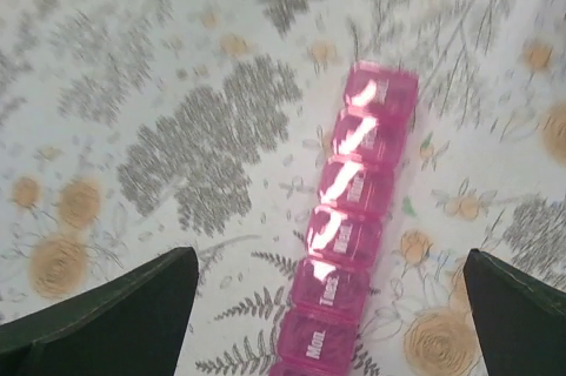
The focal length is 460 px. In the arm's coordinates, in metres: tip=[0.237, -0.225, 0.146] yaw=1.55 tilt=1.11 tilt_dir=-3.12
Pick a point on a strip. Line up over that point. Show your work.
Strip: at (346, 242)
Spot straight below the gripper: (347, 281)
Offset right in the picture: about 0.000 m
Offset up in the picture: about 0.021 m
Picture right, in the arm's axes = (cos(yaw), sin(yaw)) = (cos(1.55), sin(1.55)) = (0.021, 1.000)
Picture up, in the arm's axes = (-sin(yaw), cos(yaw)) = (-1.000, 0.021)
Move = offset right * picture right + offset up * picture up = 0.000 * (0.021, 1.000) + 0.021 * (-1.000, 0.021) = (-0.021, 0.000) m
Goal = tip + move = (0.237, -0.225) + (-0.021, 0.000) = (0.216, -0.225) m
Distance to move = sqrt((-0.021)^2 + 0.000^2) = 0.021 m
Already lined up (within 0.02 m)? 0.021 >= 0.02, so no
